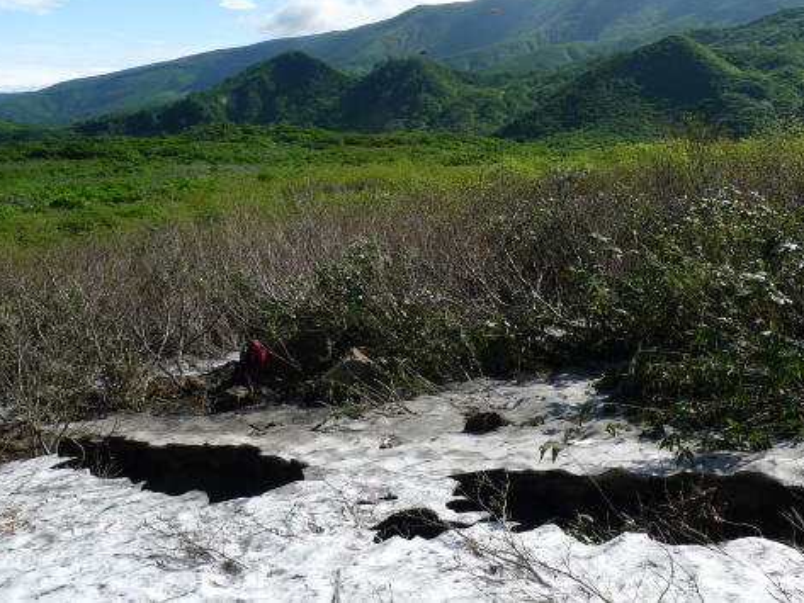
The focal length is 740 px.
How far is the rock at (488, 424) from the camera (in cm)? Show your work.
Edges: (463, 425), (508, 422)
Actual span ~ 33.4 cm
Apparent span = sqrt((508 - 463)**2 + (425 - 422)**2) = 45 px
Depth = focal length * actual span / apparent span = 740 * 33.4 / 45 = 549.2 cm
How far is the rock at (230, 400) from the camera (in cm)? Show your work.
Edges: (211, 402), (252, 395)
Actual span ~ 39.8 cm
Apparent span = sqrt((252 - 211)**2 + (402 - 395)**2) = 42 px
Depth = focal length * actual span / apparent span = 740 * 39.8 / 42 = 701.2 cm
